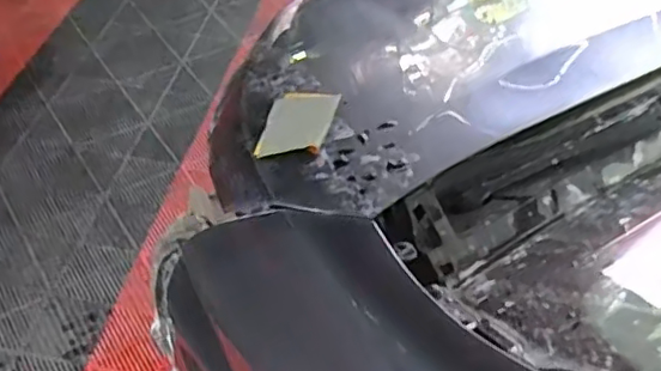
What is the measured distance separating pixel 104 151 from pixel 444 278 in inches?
83.12

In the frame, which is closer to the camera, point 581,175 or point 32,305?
point 581,175

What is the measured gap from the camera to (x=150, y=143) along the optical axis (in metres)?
2.568

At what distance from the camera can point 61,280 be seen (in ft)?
6.867

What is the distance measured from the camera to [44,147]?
2478 millimetres

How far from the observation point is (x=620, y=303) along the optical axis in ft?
1.556

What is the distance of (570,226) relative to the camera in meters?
0.640

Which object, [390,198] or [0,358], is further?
[0,358]

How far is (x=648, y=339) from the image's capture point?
0.427m

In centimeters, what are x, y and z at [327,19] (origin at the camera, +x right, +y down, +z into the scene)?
(-0.4, -23.3, 98.2)

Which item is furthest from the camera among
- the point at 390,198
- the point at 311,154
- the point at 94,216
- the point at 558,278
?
the point at 94,216

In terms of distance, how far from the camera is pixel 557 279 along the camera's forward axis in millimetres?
544

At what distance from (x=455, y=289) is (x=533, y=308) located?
3.96 inches

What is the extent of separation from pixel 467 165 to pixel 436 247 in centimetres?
19.8

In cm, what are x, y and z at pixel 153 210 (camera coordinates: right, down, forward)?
(-59.5, 8.3, 235.1)

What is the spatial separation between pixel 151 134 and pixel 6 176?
1.705 ft

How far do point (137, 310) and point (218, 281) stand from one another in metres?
1.177

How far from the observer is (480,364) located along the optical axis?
436 mm

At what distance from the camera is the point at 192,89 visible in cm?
282.0

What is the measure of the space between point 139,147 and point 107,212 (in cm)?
33.2

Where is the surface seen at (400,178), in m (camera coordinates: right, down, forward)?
(0.064, -0.006, 0.636)

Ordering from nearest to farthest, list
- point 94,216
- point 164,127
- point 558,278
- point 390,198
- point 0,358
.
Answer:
point 558,278 → point 390,198 → point 0,358 → point 94,216 → point 164,127
